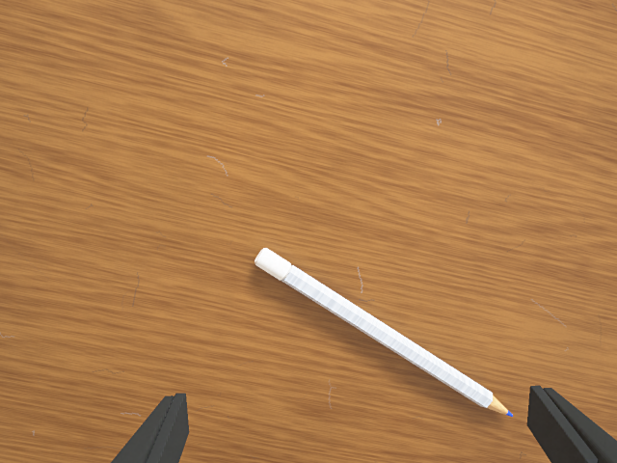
Which is further into the scene, the surface at column 322, row 62 or the surface at column 48, row 416?
A: the surface at column 48, row 416
B: the surface at column 322, row 62
-> A
the depth at the pencil seen at column 376, row 330?
A: 24.7 cm
B: 12.1 cm
C: 5.9 cm
-> A
Tell me the distance from the camera to the surface at column 549, row 22.
A: 40.5 cm
B: 22.3 cm
C: 133.3 cm
D: 73.5 cm
-> B
What's the range from the camera to the surface at column 314, row 50?
A: 15.7 cm
B: 31.1 cm
C: 22.1 cm
D: 43.8 cm
-> C
depth of the surface at column 185, row 389
A: 25.9 cm
B: 13.2 cm
C: 51.0 cm
-> A
What is the direct line distance between the pencil seen at column 376, row 330 and the surface at column 185, row 389?
A: 4.9 cm
B: 1.4 cm
C: 9.1 cm
D: 2.6 cm
-> C
